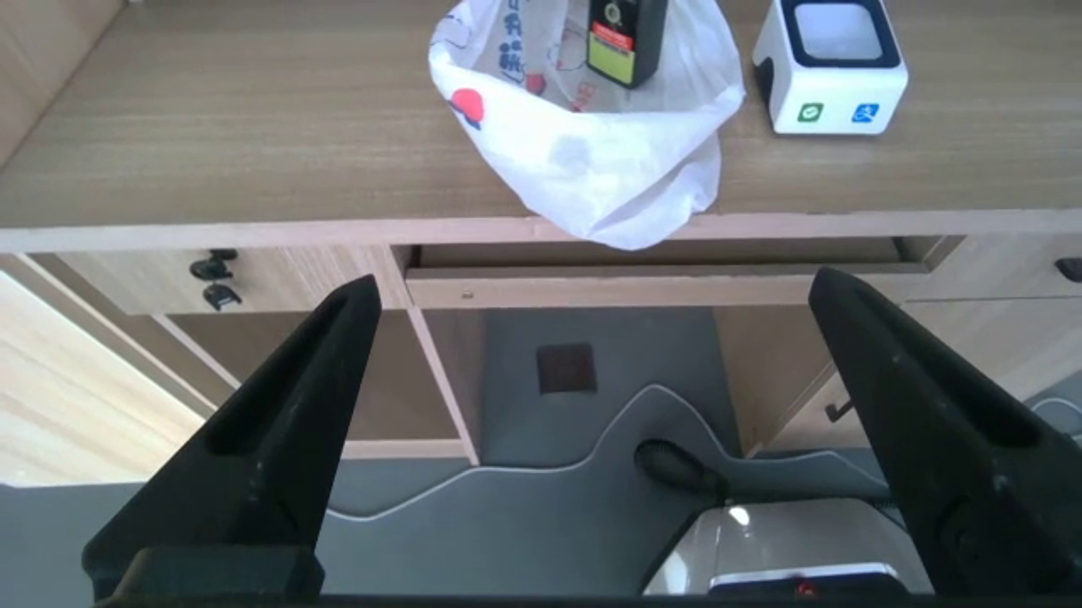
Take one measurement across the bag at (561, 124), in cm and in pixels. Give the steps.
Real size ≈ 19.3 cm
Edges: (464, 124), (719, 124)
Size in the image = 719 − 464 = 255 px
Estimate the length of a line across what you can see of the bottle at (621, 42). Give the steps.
Real size ≈ 6.3 cm
Edges: (589, 40), (660, 45)
Size in the image = √((660 − 589)² + (45 − 40)²) = 71 px
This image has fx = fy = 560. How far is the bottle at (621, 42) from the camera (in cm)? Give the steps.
Distance = focal length × real size / size in the image = 560 × 6.3 / 71 = 49.7 cm
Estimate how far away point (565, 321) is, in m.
1.21
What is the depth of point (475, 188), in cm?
44.5
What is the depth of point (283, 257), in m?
0.48
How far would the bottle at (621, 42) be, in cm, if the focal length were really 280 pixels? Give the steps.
Distance = focal length × real size / size in the image = 280 × 6.3 / 71 = 24.8 cm
